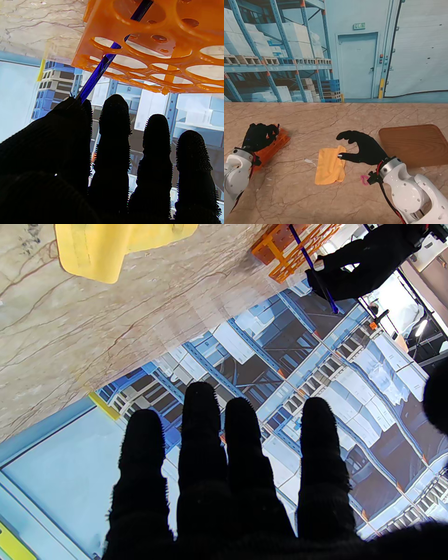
1. Guess how far point (292, 383) is from the lens. Reply in plain English.
Relative to the camera, point (292, 383) sits at a depth of 655 mm.
2. Give me the depth of point (29, 411). Reply in plain English.
The distance between the camera and point (29, 411) comes out to 383 mm.
3. Can you tell how far point (285, 276) is from the camera? Reply in plain English.
The camera is separated from point (285, 276) by 450 mm.
4. In terms of distance to the camera, which is greater: point (427, 326) or point (143, 283)? Reply in plain English.
Out of point (427, 326) and point (143, 283), the one further from the camera is point (427, 326).
5. closer to camera: point (313, 318) or point (62, 512)? Reply in plain English.
In this photo, of point (313, 318) and point (62, 512), the one closer to the camera is point (62, 512).
6. What distance separates point (143, 283) from point (313, 318)? Reply in plain English.
The distance separating point (143, 283) and point (313, 318) is roughly 652 mm.
7. Point (292, 383) is how far from point (285, 276)? Reply in plain English.
Going straight from point (285, 276) to point (292, 383) covers 285 mm.
